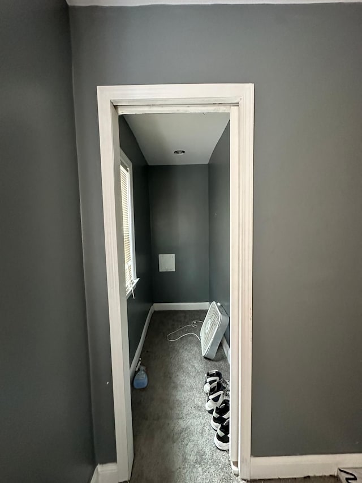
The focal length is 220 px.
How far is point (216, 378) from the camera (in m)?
1.96
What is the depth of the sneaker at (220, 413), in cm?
157.7
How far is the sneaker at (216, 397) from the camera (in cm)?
174.2
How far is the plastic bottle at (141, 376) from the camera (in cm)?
197.5
